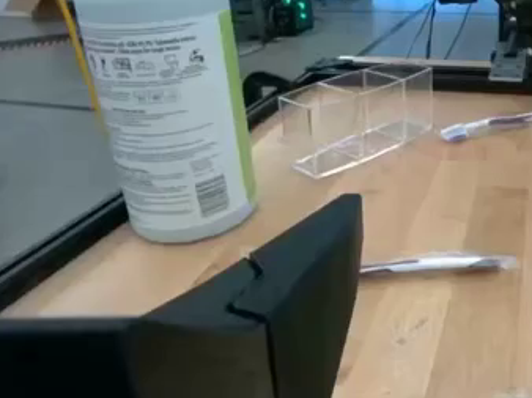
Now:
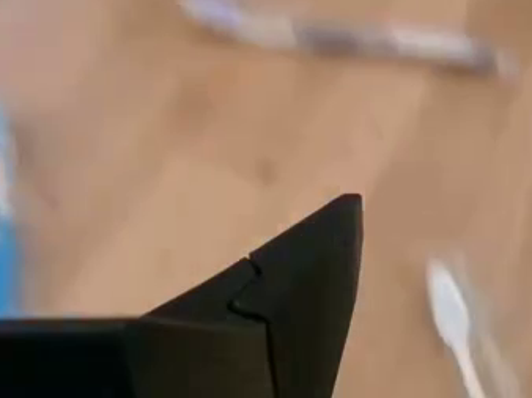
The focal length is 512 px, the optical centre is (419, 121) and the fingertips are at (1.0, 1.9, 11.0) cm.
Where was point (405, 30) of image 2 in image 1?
[424, 254]
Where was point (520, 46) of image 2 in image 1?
[509, 248]
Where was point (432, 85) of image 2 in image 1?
[457, 284]
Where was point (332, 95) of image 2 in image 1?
[381, 306]
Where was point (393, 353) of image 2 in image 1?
out of view
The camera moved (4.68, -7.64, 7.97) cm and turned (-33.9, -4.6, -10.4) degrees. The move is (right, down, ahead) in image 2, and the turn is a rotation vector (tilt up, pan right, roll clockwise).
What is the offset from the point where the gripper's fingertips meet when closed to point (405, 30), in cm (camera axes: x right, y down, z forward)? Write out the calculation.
Same point in image 1: (424, 254)
Lens distortion: small
Corrected for the turn = (424, 254) rotated by (33.9, 4.6, 10.4) degrees = (471, -54)
Parallax in y = -54 − 30 = -84 px
Pixels from centre = -54 − 121 = -175 px
Depth = (focal length × move down − pixels from centre × move ahead) ÷ parallax = (512 × (-7.64) − (-175) × 7.97) ÷ (-84) = (-3911.68 − (-1394.75)) ÷ (-84) = -2516.93 ÷ (-84) = 30.0 cm
Right of the camera = (x − centre x) × depth ÷ focal length = (405 − 419) × 30.0 ÷ 512 = -0.8 cm
Down from the camera = (y − centre y) × depth ÷ focal length = (30 − 121) × 30.0 ÷ 512 = -5.3 cm
From the fingertips = (right, down, depth) − fingertips = (-0.8, -5.3, 30.0) − (1.0, 1.9, 11.0) = (-1.8, -7.2, 19.0) cm
Between the fingers? no
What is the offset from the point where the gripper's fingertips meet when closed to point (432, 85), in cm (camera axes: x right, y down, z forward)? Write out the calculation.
Same point in image 1: (457, 284)
Lens distortion: small
Corrected for the turn = (457, 284) rotated by (33.9, 4.6, 10.4) degrees = (497, -18)
Parallax in y = -18 − 85 = -103 px
Pixels from centre = -18 − 121 = -139 px
Depth = (focal length × move down − pixels from centre × move ahead) ÷ parallax = (512 × (-7.64) − (-139) × 7.97) ÷ (-103) = (-3911.68 − (-1107.83)) ÷ (-103) = -2803.85 ÷ (-103) = 27.2 cm
Right of the camera = (x − centre x) × depth ÷ focal length = (432 − 419) × 27.2 ÷ 512 = 0.7 cm
Down from the camera = (y − centre y) × depth ÷ focal length = (85 − 121) × 27.2 ÷ 512 = -1.9 cm
From the fingertips = (right, down, depth) − fingertips = (0.7, -1.9, 27.2) − (1.0, 1.9, 11.0) = (-0.3, -3.8, 16.2) cm
Between the fingers? no
